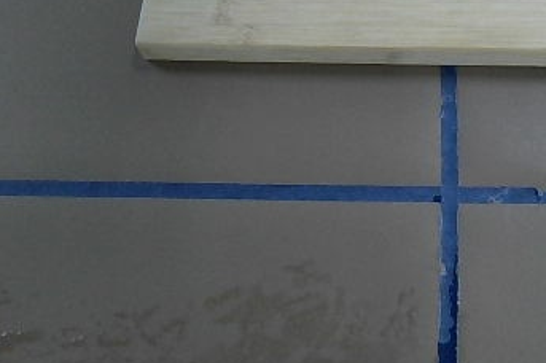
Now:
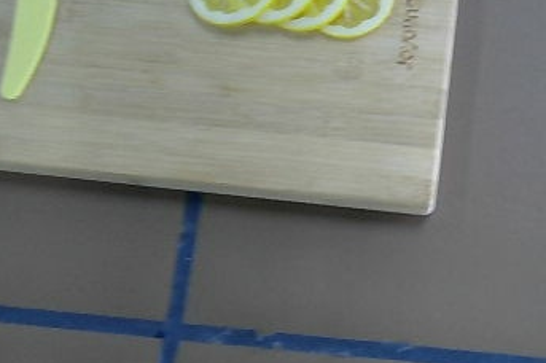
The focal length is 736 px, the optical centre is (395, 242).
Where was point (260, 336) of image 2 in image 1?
[540, 193]
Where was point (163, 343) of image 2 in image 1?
[442, 206]
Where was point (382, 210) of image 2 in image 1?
out of view
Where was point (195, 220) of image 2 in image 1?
[452, 92]
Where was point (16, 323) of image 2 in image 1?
[290, 201]
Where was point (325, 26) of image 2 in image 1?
out of view
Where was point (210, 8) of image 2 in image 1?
out of view
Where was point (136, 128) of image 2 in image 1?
[390, 6]
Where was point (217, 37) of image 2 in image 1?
out of view
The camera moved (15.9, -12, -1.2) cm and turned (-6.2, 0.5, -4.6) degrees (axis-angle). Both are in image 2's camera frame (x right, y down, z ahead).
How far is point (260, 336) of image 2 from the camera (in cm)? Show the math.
Same point in image 1: (540, 193)
Lens distortion: small
With the camera's turn undone = (540, 193) rotated by (6.2, -0.5, 4.6) degrees = (542, 124)
Disparity in x = 542 - 260 = 282 px
Pixels from centre = 542 - 395 = 147 px
Depth = (focal length * move right - pixels from centre * move ahead) / disparity = (736 * 15.9 - 147 * (-1.2)) / 282 = (11702.4 - (-176.4)) / 282 = 11878.8 / 282 = 42.1 cm
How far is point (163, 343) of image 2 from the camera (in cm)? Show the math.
Same point in image 1: (442, 206)
Lens distortion: small
With the camera's turn undone = (442, 206) rotated by (6.2, -0.5, 4.6) degrees = (442, 129)
Disparity in x = 442 - 163 = 279 px
Pixels from centre = 442 - 395 = 47 px
Depth = (focal length * move right - pixels from centre * move ahead) / disparity = (736 * 15.9 - 47 * (-1.2)) / 279 = (11702.4 - (-56.4)) / 279 = 11758.8 / 279 = 42.1 cm
